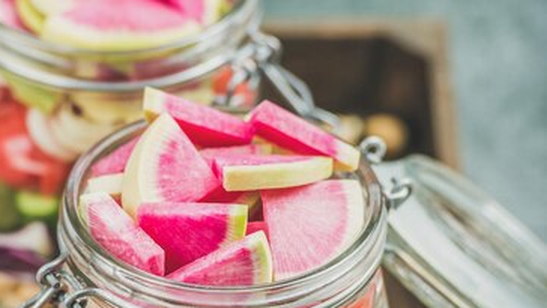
Measured from the camera, the sliced watermelon radish at (119, 21) is 73.6 centimetres away.
distance from the pink radish slice at (299, 134) to the sliced watermelon radish at (119, 21) is roughly 9.9 centimetres
The distance of the spot at (328, 206) from the spot at (181, 128) is about 5.1 centimetres.
Measured in 3D, the distance from the spot at (190, 77) to the spot at (139, 167) is 9.7 centimetres.
In camera coordinates, the spot at (328, 206) has a depth of 65.5 centimetres.
